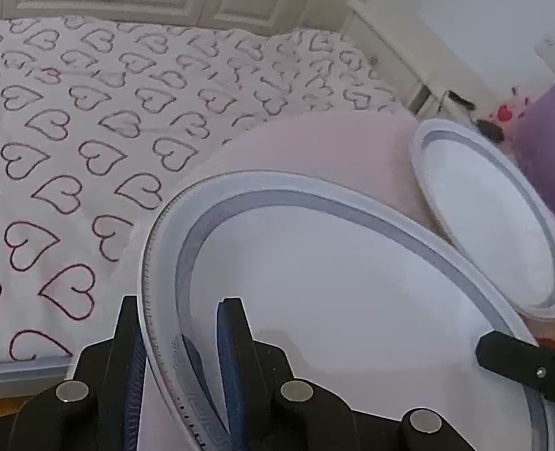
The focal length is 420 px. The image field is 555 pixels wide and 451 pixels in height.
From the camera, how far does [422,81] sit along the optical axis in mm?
1263

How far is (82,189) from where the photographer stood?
672 millimetres

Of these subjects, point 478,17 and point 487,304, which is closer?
point 487,304

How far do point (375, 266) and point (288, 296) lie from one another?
0.181 ft

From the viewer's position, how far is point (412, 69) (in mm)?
1287

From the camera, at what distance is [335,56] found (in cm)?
128.2

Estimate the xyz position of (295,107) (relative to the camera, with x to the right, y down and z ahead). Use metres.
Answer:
(0.052, -0.292, 1.059)

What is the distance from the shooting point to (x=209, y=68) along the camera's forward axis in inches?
40.93

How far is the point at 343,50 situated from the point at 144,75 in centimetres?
69.3

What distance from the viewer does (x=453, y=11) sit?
154.6cm

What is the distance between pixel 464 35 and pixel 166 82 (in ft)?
4.213

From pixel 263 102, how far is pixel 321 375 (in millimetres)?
935

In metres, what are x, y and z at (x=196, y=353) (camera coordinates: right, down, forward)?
(-0.023, 0.038, 0.121)

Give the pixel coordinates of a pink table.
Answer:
(316, 150)

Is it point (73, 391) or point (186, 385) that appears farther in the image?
point (186, 385)

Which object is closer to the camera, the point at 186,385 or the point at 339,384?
the point at 186,385

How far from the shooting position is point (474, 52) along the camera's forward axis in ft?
4.976

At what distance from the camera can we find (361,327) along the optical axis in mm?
183
